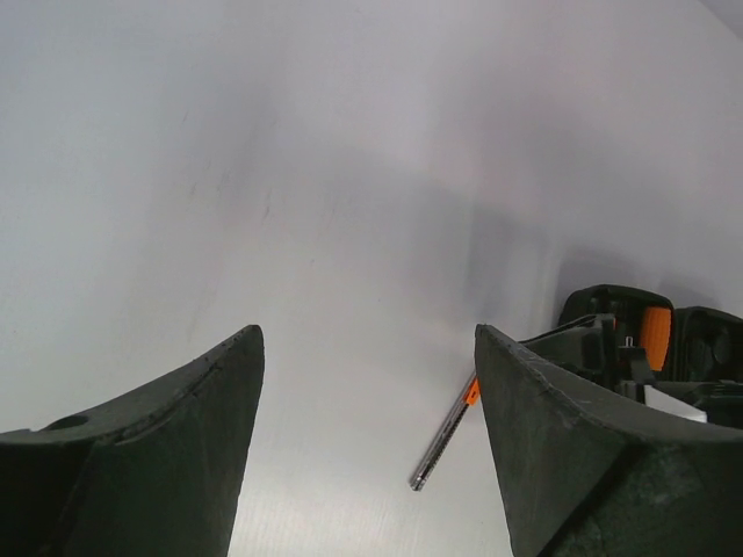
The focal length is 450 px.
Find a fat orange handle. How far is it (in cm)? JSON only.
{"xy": [656, 319], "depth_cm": 44.2}
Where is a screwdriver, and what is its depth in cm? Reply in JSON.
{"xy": [422, 478], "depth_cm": 35.2}
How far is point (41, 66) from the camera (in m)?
0.259
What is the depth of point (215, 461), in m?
0.103
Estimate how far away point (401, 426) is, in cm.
34.9
